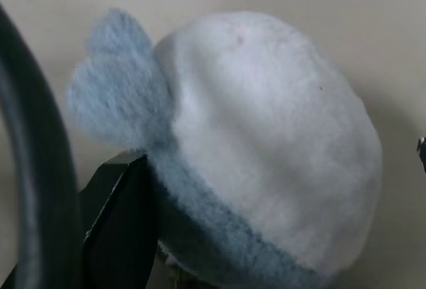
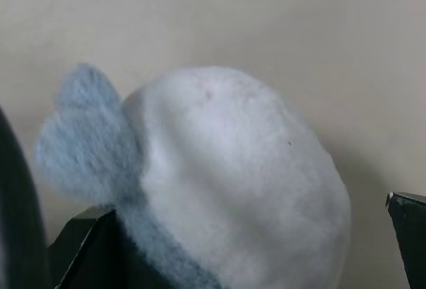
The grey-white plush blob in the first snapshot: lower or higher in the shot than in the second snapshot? higher
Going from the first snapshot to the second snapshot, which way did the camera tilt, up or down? up
